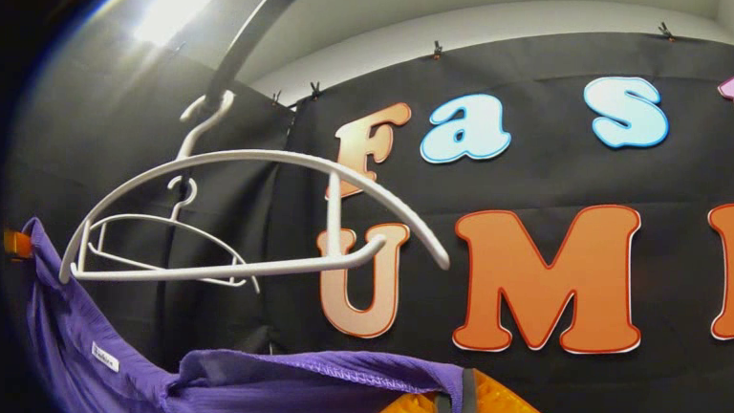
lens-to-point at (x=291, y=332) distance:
36.6 in
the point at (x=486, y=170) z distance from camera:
26.3 in
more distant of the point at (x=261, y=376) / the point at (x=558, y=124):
the point at (x=558, y=124)
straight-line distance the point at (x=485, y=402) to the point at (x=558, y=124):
28.1 in
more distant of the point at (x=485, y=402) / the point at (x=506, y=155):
the point at (x=506, y=155)
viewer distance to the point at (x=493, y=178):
25.6 in
